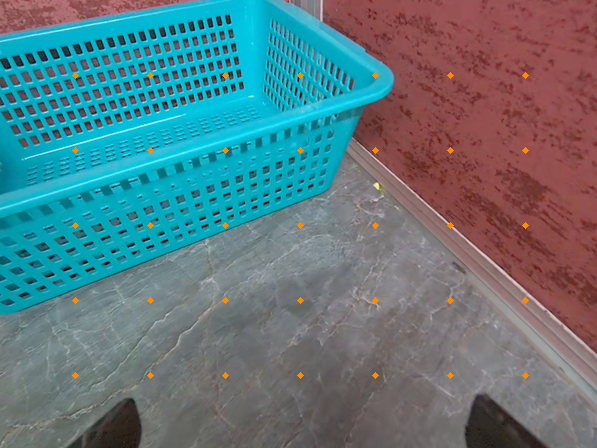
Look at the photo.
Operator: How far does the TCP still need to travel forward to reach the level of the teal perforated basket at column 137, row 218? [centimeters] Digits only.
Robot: 14.2
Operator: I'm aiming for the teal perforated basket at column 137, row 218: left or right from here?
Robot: left
